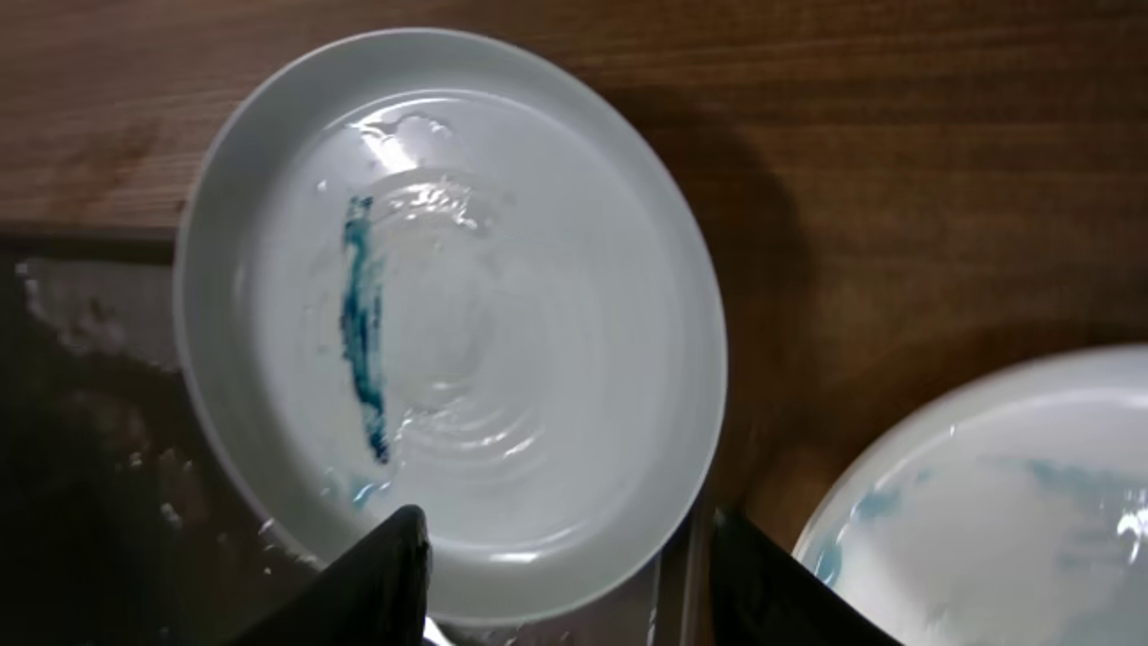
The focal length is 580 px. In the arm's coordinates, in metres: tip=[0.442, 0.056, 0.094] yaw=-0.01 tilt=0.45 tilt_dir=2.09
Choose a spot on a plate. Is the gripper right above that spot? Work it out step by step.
Plate: at (452, 325)
Where the gripper would land: (637, 420)
Offset right in the image: about -0.062 m
Offset up in the image: about 0.029 m
Image right, in the arm's axes = (cos(yaw), sin(yaw)) = (cos(-0.01), sin(-0.01)) = (1.000, -0.010)
Image up, in the arm's axes = (-sin(yaw), cos(yaw)) = (0.010, 1.000)
Move = offset right * image right + offset up * image up = -0.062 * (1.000, -0.010) + 0.029 * (0.010, 1.000) = (-0.062, 0.030) m
Goal = tip + move = (0.442, 0.056) + (-0.062, 0.030) = (0.380, 0.086) m
Length of the move = sqrt((-0.062)^2 + 0.030^2) = 0.069 m
Lined up (within 0.02 m)? 0.069 >= 0.02, so no
